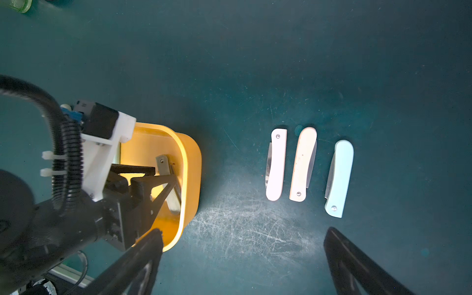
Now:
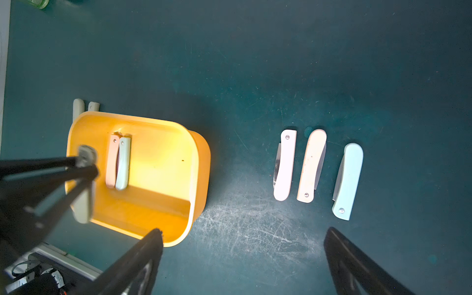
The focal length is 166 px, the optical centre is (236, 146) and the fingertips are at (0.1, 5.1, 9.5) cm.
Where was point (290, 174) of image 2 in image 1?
[282, 173]
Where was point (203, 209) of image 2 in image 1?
[195, 212]
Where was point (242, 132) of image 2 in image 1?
[232, 132]
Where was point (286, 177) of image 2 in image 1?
[278, 177]
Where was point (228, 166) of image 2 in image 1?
[219, 167]
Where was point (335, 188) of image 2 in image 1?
[327, 186]
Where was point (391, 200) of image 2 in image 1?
[383, 196]
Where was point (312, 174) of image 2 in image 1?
[303, 172]
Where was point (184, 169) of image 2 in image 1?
[176, 173]
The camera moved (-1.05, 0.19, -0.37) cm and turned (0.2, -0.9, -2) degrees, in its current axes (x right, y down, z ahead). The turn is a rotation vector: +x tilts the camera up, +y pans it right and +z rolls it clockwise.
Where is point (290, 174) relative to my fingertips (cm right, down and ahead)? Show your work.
Same point in image 1: (282, 173)
Lens distortion: small
Without the rotation = (282, 173) rotated by (-0.2, 0.9, 2) degrees = (284, 175)
Parallax in x = 284 - 290 = -6 px, too small to triangulate
Depth ≈ 24.3 cm
Right of the camera ≈ 7.9 cm
Down from the camera ≈ 3.9 cm
Offset = (right, down, depth) - fingertips = (7.9, 3.9, 24.3) - (0.1, 5.1, 9.5) = (7.8, -1.2, 14.8) cm
Between the fingers? no
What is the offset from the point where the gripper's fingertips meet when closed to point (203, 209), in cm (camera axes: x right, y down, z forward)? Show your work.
Same point in image 1: (195, 212)
Lens distortion: small
Without the rotation = (195, 212) rotated by (-0.2, 0.9, 2) degrees = (195, 211)
Parallax in x = 195 - 203 = -8 px, too small to triangulate
Depth ≈ 27.1 cm
Right of the camera ≈ -5.5 cm
Down from the camera ≈ 9.6 cm
Offset = (right, down, depth) - fingertips = (-5.5, 9.6, 27.1) - (0.1, 5.1, 9.5) = (-5.6, 4.5, 17.6) cm
Between the fingers? no
